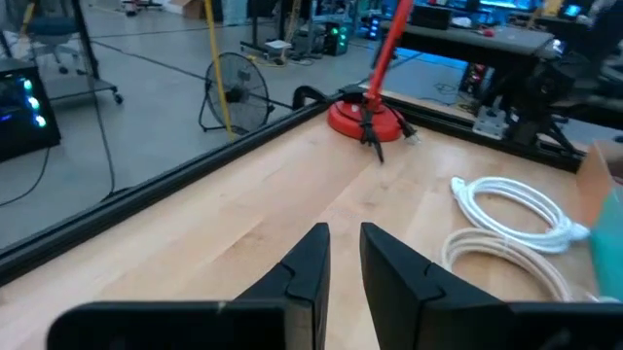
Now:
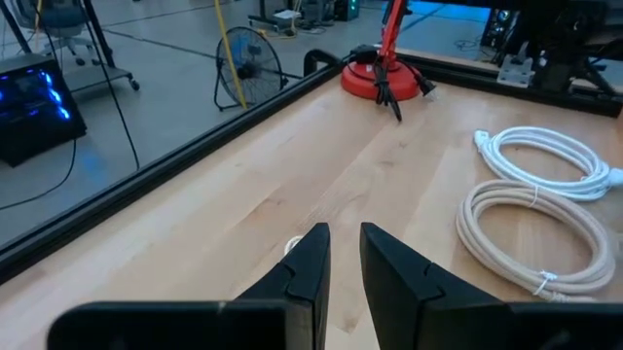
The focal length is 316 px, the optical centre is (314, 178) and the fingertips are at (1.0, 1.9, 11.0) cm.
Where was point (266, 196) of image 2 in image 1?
[248, 230]
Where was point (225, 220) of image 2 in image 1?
[205, 252]
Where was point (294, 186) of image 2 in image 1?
[277, 221]
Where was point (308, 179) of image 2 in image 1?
[290, 215]
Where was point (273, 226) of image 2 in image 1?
[253, 261]
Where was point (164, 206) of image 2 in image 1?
[144, 234]
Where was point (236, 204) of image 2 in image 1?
[217, 236]
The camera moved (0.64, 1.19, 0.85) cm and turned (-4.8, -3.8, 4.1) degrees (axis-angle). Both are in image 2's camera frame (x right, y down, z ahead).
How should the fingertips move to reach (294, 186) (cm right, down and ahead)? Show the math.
Match in image 1: (277, 221)
Lens distortion: small
Without the rotation = (277, 221) rotated by (4.8, 3.8, -4.1) degrees = (300, 196)
Disparity in y = 196 − 186 = 10 px
Pixels from centre = 196 − 178 = 18 px
Depth = (focal length × move down − pixels from centre × move ahead) ÷ disparity = (316 × 1.19 − 18 × 0.85) ÷ 10 = (376.04 − 15.3) ÷ 10 = 360.74 ÷ 10 = 36.1 cm
Right of the camera = (x − centre x) × depth ÷ focal length = (294 − 314) × 36.1 ÷ 316 = -2.3 cm
Down from the camera = (y − centre y) × depth ÷ focal length = (186 − 178) × 36.1 ÷ 316 = 0.9 cm
Offset = (right, down, depth) − fingertips = (-2.3, 0.9, 36.1) − (1.0, 1.9, 11.0) = (-3.3, -1.0, 25.1) cm
Is that point where the fingertips would close? no
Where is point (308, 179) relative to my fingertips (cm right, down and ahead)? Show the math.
Match in image 1: (290, 215)
Lens distortion: small
Without the rotation = (290, 215) rotated by (4.8, 3.8, -4.1) degrees = (313, 189)
Disparity in y = 189 − 179 = 10 px
Pixels from centre = 189 − 178 = 11 px
Depth = (focal length × move down − pixels from centre × move ahead) ÷ disparity = (316 × 1.19 − 11 × 0.85) ÷ 10 = (376.04 − 9.35) ÷ 10 = 366.69 ÷ 10 = 36.7 cm
Right of the camera = (x − centre x) × depth ÷ focal length = (308 − 314) × 36.7 ÷ 316 = -0.7 cm
Down from the camera = (y − centre y) × depth ÷ focal length = (179 − 178) × 36.7 ÷ 316 = 0.1 cm
Offset = (right, down, depth) − fingertips = (-0.7, 0.1, 36.7) − (1.0, 1.9, 11.0) = (-1.7, -1.8, 25.7) cm
Is that point where the fingertips would close? no
